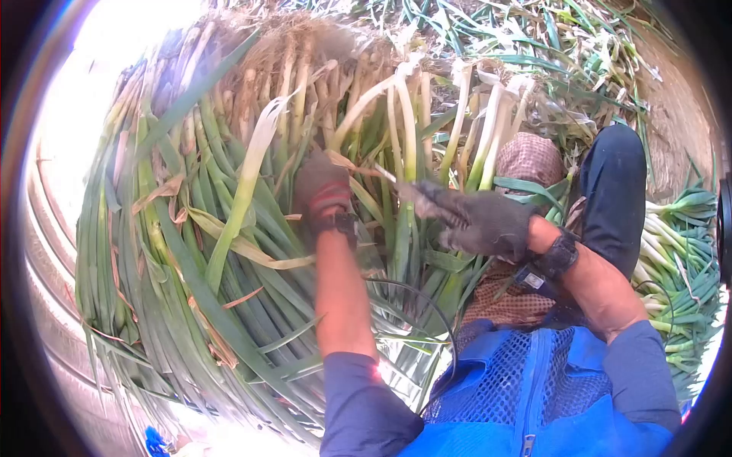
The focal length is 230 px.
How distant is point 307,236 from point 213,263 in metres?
0.213

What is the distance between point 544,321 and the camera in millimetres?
280

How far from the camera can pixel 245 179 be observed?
248 millimetres

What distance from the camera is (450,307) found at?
43.1 centimetres

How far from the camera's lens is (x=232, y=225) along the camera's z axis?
0.255m

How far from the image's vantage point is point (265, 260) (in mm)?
293

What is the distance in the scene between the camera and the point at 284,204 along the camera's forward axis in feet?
1.336

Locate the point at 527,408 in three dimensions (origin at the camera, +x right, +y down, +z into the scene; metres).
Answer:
(0.144, 0.176, 0.146)

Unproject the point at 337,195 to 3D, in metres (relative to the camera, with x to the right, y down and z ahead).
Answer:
(-0.069, -0.056, 0.354)

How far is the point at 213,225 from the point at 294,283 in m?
0.168

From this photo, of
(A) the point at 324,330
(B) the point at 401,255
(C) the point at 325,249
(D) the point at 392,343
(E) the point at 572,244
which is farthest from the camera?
(D) the point at 392,343

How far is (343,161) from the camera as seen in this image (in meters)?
0.424

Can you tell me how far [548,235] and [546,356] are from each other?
13.4 centimetres

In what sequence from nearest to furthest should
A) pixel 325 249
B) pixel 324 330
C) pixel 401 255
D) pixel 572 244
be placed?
1. pixel 572 244
2. pixel 324 330
3. pixel 325 249
4. pixel 401 255

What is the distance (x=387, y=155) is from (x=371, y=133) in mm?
65

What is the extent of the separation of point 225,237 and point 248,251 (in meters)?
0.040

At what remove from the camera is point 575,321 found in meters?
0.242

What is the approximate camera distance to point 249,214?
11.35 inches

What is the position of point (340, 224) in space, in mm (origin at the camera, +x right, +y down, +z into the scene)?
(-61, -10, 346)

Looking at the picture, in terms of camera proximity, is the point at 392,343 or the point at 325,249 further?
the point at 392,343

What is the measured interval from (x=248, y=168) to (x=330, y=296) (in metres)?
0.196
